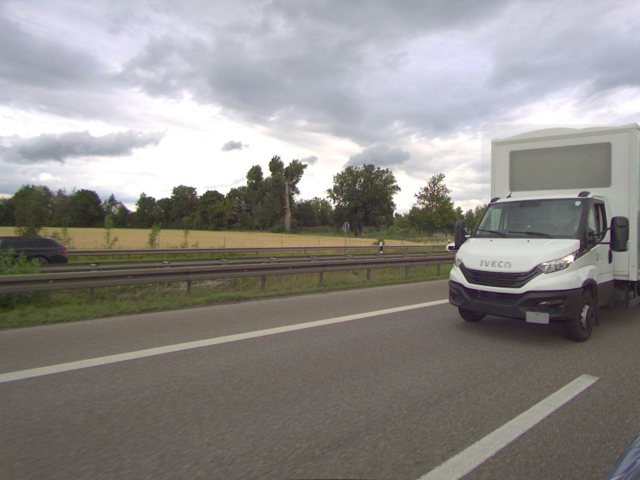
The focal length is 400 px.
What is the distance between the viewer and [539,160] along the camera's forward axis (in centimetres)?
774

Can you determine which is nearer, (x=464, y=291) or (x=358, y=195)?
(x=464, y=291)

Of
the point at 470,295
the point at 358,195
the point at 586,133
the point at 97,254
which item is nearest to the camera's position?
the point at 470,295

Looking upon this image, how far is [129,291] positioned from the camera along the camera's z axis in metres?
11.9

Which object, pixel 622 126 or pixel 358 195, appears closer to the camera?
pixel 622 126

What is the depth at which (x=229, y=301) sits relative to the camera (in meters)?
9.12

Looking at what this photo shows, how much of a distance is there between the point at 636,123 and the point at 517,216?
7.82 feet

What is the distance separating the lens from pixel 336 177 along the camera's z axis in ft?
253

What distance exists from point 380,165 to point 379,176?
2296 mm

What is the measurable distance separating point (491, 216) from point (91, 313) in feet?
25.3

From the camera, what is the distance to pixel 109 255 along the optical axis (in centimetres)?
2439

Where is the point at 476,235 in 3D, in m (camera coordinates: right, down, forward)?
(3.06, -0.08, 7.65)

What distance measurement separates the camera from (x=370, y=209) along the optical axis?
73.1 metres

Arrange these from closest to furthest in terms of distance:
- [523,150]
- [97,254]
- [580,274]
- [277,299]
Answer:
[580,274]
[523,150]
[277,299]
[97,254]

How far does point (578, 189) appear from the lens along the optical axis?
720 centimetres

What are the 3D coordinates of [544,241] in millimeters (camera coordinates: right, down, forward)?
(3412, 22, 5913)

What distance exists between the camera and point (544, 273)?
557 cm

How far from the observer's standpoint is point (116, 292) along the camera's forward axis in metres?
11.5

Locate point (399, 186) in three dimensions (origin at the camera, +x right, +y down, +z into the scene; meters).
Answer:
(15.78, -10.20, 78.23)

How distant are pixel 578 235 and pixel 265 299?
638cm

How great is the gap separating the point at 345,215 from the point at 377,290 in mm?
65252

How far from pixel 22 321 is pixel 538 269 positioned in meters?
8.29
